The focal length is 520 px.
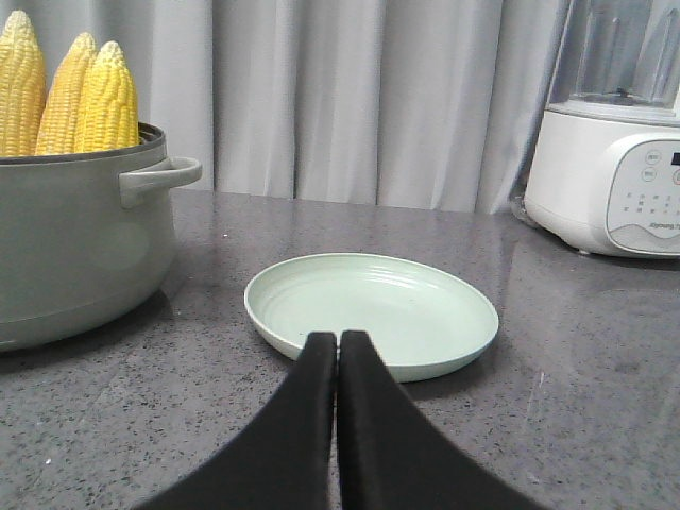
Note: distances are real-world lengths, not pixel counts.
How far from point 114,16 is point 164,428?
65.0cm

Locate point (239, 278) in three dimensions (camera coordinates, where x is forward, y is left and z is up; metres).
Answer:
(0.513, 0.097, -0.039)

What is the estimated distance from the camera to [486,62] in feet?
2.483

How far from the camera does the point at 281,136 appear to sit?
2.613ft

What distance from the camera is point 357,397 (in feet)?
0.287

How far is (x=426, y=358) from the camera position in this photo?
386 millimetres

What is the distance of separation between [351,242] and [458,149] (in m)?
0.264

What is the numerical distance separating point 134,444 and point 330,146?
23.54 inches

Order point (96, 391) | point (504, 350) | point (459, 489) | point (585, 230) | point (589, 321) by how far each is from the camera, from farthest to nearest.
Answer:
point (585, 230) > point (589, 321) > point (504, 350) > point (96, 391) > point (459, 489)

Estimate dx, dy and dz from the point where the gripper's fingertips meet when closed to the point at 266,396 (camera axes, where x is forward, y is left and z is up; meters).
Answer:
(0.219, 0.047, -0.071)

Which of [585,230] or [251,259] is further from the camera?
[585,230]

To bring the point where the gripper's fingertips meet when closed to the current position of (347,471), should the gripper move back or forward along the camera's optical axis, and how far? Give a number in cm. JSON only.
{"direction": "back", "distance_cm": 3.3}

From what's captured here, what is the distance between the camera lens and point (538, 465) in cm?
30.0

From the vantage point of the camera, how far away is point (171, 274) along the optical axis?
511 mm

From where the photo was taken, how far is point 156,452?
11.29 inches

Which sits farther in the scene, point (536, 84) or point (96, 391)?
point (536, 84)

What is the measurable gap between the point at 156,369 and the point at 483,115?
1.993ft

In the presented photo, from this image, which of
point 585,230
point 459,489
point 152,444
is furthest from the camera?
point 585,230

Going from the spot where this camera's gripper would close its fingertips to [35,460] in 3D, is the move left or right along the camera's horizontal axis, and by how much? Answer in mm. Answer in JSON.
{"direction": "left", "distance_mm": 157}

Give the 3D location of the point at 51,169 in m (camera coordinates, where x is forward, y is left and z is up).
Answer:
(0.320, 0.173, 0.042)

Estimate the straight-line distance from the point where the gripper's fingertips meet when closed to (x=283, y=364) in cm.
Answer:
26.4

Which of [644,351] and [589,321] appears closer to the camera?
[644,351]

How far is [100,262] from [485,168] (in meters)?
0.615

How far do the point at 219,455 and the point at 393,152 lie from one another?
77.3 centimetres

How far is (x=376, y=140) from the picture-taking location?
79.8 cm

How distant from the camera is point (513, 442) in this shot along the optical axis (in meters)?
0.317

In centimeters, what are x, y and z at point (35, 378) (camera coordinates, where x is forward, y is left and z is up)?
(33.9, 19.3, -8.9)
